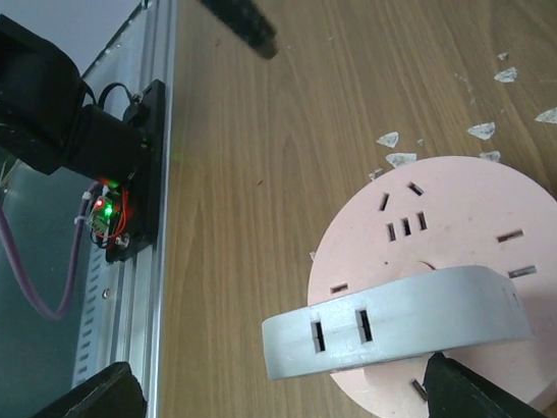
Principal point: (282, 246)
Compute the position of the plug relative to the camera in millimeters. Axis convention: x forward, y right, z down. (86, 24, 16)
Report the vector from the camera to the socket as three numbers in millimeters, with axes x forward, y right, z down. (142, 58, -2)
